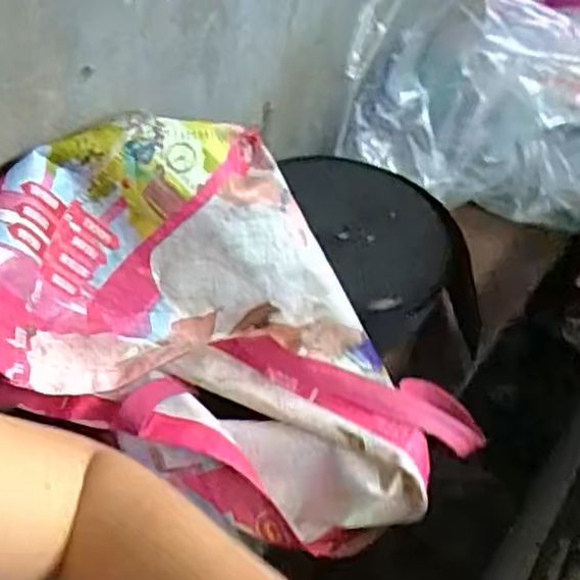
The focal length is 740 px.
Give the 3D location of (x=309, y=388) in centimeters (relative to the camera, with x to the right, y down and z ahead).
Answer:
(1.4, 7.7, 56.7)

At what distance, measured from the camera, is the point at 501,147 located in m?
0.857

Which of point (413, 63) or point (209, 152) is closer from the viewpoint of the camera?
point (209, 152)

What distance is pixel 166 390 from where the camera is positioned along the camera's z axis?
571mm

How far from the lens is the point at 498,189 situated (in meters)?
0.877

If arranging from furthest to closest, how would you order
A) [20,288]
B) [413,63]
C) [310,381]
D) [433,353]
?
[413,63] → [433,353] → [310,381] → [20,288]

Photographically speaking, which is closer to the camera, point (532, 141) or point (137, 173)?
point (137, 173)

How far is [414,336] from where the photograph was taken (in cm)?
71.9

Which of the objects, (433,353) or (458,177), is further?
(458,177)

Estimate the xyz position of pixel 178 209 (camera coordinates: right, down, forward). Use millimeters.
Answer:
(-86, -61, 562)

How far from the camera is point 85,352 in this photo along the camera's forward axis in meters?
0.557

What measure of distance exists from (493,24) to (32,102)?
52.5 centimetres

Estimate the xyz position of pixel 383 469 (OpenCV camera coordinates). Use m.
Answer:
(0.067, 0.132, 0.540)

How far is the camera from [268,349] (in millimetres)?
564

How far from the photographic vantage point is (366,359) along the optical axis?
659 mm

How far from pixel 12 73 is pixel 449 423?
403 millimetres

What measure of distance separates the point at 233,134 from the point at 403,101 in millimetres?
334

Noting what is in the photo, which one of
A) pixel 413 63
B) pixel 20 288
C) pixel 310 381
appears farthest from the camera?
pixel 413 63

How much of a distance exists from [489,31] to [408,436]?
49.5cm

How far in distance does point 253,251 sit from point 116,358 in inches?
5.44

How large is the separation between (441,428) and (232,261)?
20.5cm

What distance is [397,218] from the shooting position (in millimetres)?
772

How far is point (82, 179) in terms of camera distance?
0.539 meters
